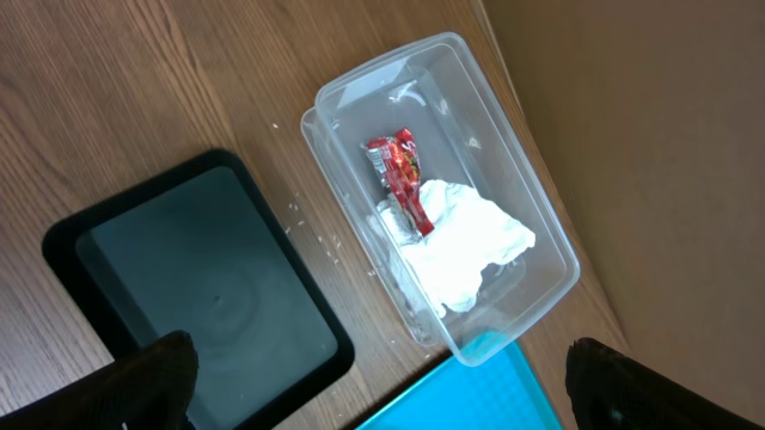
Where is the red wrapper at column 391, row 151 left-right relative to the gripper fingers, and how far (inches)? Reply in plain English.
About 0.3 inches to the right.
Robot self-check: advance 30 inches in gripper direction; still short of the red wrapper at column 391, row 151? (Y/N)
N.
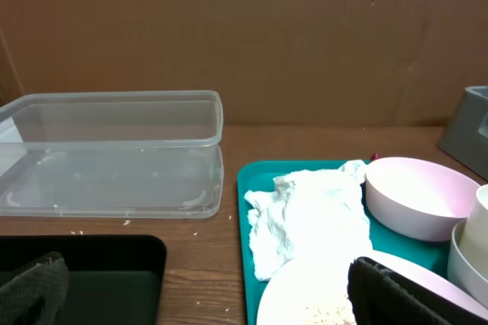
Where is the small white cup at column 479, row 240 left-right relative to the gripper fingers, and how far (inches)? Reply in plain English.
About 8.8 inches to the right.
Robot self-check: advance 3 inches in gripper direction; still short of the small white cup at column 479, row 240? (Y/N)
Y.
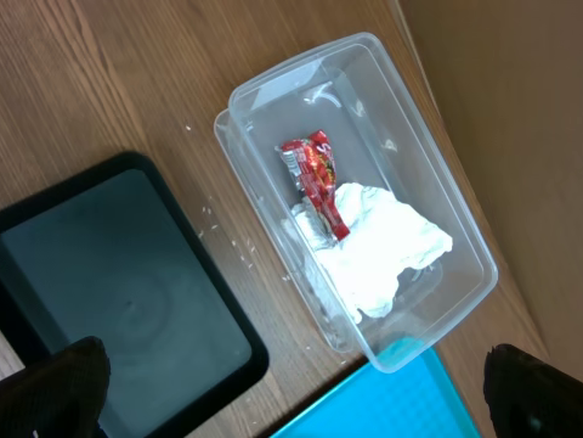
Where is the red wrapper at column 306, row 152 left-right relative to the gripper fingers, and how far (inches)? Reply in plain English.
About 0.3 inches to the right.
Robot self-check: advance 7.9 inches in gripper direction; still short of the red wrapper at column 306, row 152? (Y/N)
Y.
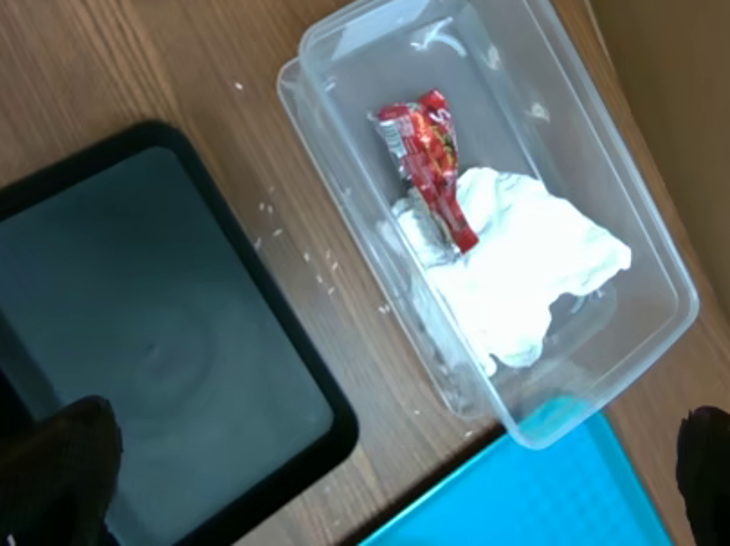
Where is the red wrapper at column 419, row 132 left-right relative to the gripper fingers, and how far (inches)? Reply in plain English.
About 0.5 inches to the right.
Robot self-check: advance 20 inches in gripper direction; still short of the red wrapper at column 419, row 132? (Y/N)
N.
